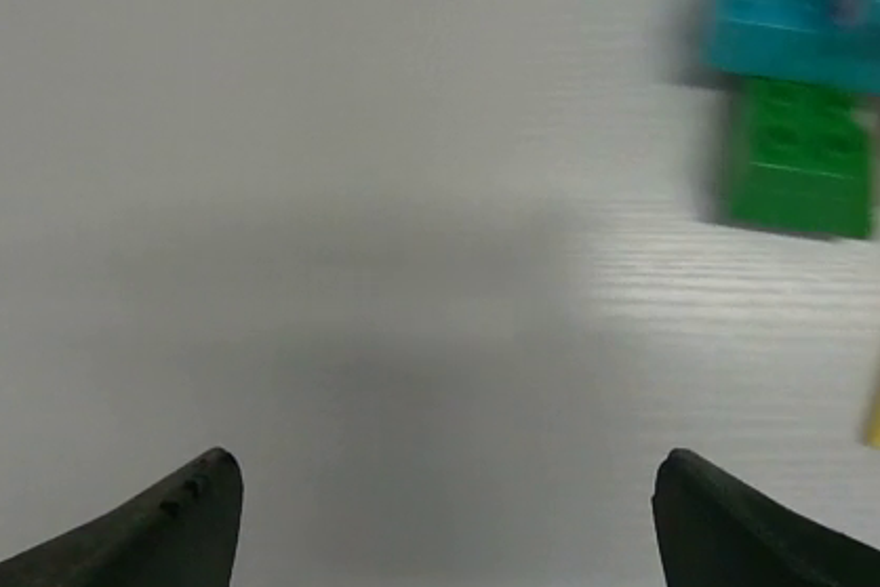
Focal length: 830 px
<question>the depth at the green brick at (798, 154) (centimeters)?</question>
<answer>23.1 centimeters.</answer>
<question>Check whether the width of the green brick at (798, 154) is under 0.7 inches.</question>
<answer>No.</answer>
